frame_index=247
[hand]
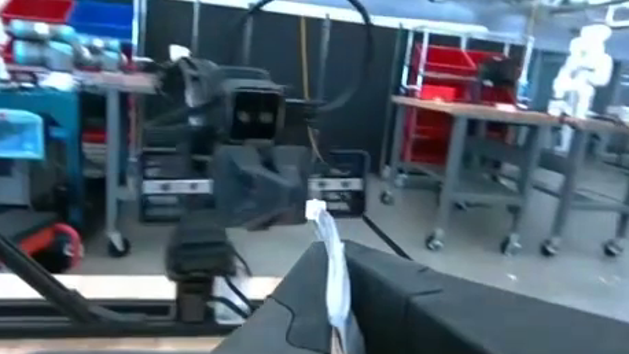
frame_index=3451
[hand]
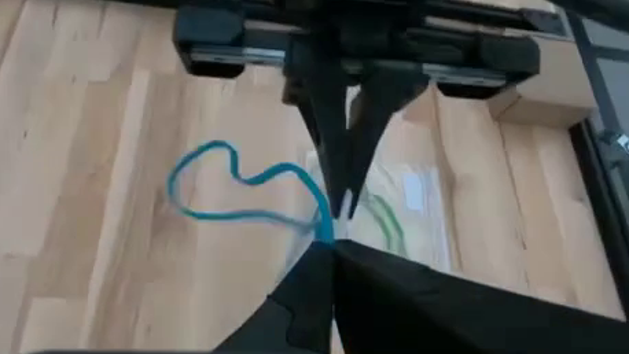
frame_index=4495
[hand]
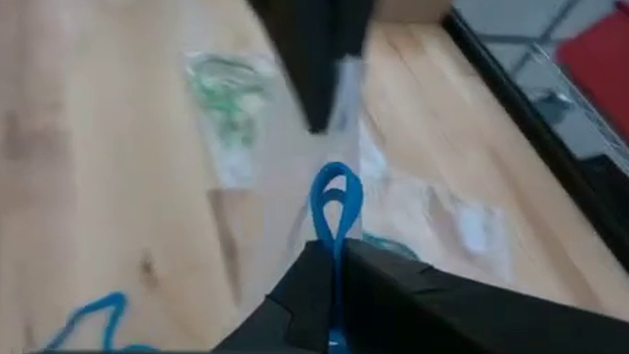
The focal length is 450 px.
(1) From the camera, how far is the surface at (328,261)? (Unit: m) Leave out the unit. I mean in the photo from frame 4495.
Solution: 0.09
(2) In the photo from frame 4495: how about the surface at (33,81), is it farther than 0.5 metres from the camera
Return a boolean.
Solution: false
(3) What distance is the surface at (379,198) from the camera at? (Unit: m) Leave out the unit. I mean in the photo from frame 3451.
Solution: 0.48
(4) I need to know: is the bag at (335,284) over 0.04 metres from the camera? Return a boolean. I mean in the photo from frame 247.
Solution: true
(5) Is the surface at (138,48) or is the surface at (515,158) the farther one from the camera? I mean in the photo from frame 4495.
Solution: surface at (515,158)
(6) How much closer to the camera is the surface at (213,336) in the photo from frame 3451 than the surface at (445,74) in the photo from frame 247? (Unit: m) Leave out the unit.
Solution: 4.12
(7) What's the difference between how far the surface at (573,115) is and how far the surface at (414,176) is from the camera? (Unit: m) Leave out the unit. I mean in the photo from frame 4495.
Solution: 1.36
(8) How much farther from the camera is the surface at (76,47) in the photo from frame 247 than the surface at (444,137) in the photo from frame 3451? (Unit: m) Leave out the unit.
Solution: 1.86
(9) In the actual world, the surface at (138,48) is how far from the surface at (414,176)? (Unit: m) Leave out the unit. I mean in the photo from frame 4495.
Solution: 0.28
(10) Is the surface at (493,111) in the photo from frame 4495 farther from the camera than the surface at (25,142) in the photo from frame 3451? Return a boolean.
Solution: true
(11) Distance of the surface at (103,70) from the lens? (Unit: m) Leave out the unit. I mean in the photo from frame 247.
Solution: 2.88
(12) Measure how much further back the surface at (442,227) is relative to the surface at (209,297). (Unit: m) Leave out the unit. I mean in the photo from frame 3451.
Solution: 0.09
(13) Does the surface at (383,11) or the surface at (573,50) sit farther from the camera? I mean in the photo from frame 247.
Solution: surface at (383,11)
